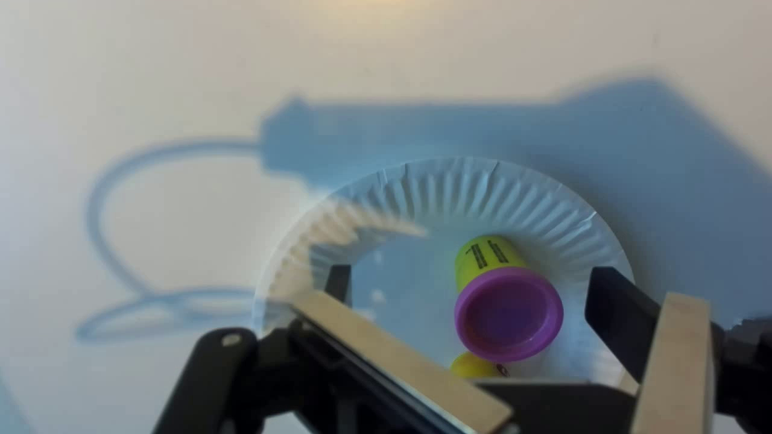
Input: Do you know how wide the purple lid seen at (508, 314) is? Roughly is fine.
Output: 0.05 meters.
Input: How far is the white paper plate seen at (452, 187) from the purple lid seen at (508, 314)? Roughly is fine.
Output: 0.07 meters.
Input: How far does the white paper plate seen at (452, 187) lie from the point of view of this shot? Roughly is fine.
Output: 0.23 meters.
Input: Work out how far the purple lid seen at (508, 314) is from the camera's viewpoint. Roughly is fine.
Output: 0.21 meters.
